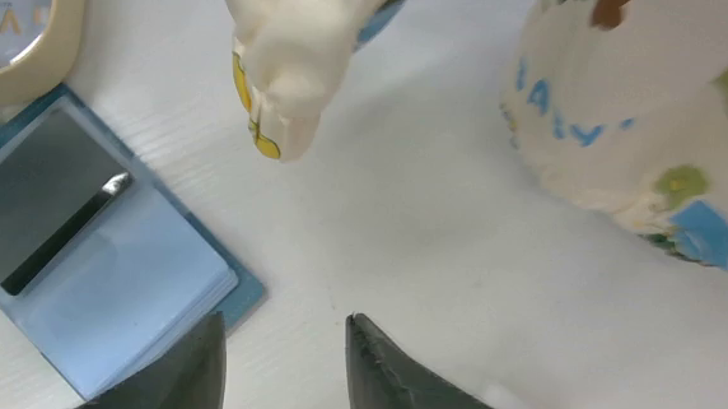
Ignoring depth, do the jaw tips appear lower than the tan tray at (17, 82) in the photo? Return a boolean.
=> True.
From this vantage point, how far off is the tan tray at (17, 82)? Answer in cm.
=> It's about 27.8 cm away.
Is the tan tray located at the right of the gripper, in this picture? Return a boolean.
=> False
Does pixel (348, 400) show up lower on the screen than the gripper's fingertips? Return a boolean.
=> True.
